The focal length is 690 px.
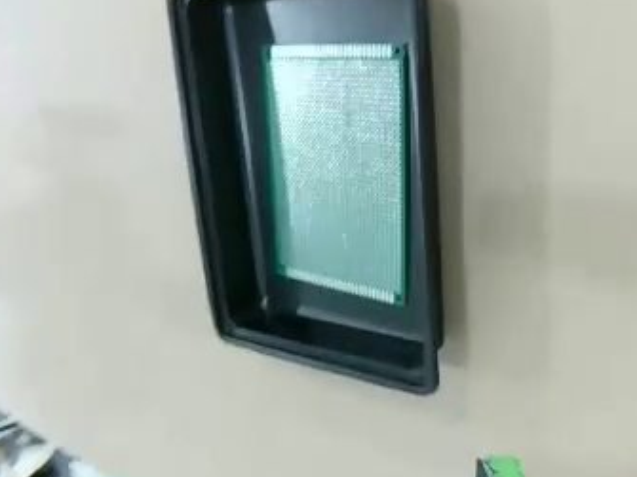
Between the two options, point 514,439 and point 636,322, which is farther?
point 514,439

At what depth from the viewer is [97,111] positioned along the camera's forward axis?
432 mm

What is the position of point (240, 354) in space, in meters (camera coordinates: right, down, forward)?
(-0.047, 0.069, 0.406)

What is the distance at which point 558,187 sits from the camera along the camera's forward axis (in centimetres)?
25.6

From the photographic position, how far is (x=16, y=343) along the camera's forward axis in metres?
0.622

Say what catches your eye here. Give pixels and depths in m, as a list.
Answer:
- tray floor (204, 124): 0.336 m

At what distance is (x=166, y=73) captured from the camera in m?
0.380

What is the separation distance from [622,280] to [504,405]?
3.32 inches

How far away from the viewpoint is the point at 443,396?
317mm

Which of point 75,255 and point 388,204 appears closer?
point 388,204

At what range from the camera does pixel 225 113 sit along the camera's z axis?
34.3 cm

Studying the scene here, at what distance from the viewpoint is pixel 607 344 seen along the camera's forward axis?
25.9cm

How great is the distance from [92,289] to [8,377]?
254 mm

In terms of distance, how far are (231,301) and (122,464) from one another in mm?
276

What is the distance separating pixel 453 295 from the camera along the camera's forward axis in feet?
0.984

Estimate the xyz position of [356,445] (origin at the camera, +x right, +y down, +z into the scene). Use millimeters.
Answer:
(21, 113, 365)

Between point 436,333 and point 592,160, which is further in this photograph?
point 436,333

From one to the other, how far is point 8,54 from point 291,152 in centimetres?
29.3
